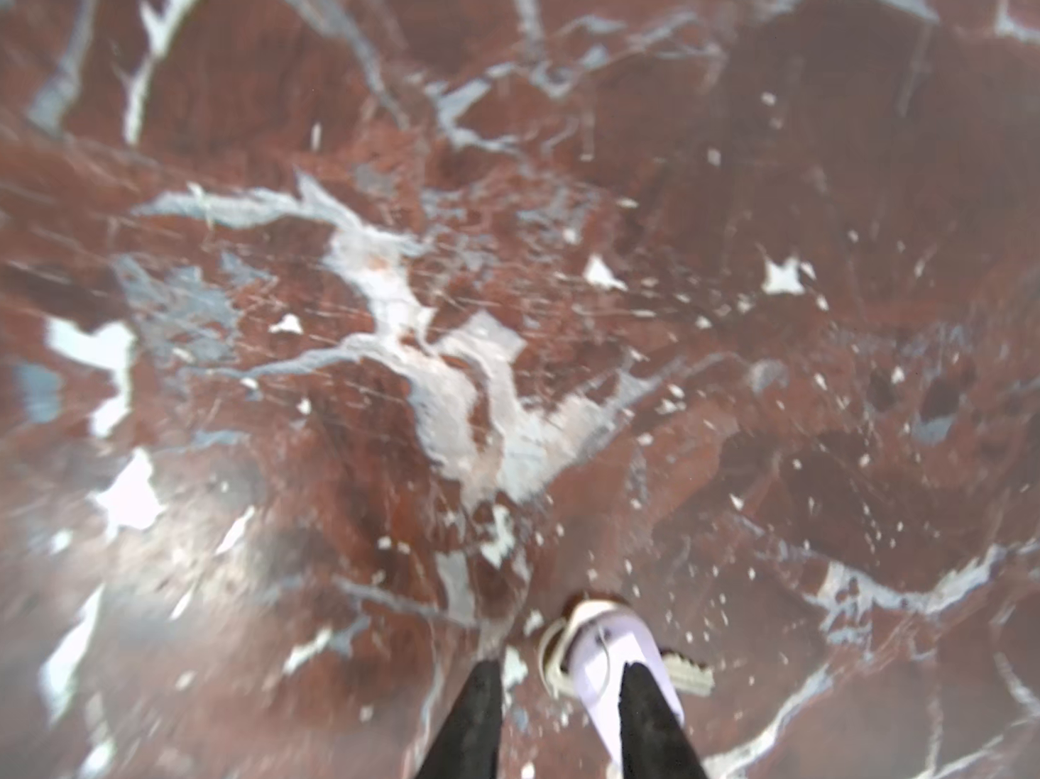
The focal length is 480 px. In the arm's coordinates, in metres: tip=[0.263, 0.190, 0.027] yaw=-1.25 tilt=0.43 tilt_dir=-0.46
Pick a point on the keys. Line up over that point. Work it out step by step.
Keys: at (603, 649)
Spot straight below the gripper: (524, 626)
Gap right in the picture: about 0.019 m
Gap up in the picture: about -0.009 m
Picture right, in the arm's axes = (cos(yaw), sin(yaw)) = (cos(-1.25), sin(-1.25)) = (0.315, -0.949)
Picture up, in the arm's axes = (-sin(yaw), cos(yaw)) = (0.949, 0.315)
Move = gap right * picture right + gap up * picture up = 0.019 * (0.315, -0.949) + (-0.009) * (0.949, 0.315) = (-0.003, -0.021) m
Goal = tip + move = (0.263, 0.190) + (-0.003, -0.021) = (0.260, 0.169) m
Distance to move = sqrt((-0.003)^2 + (-0.021)^2) = 0.021 m
Lined up before the move (within 0.02 m)? 0.021 >= 0.02, so no
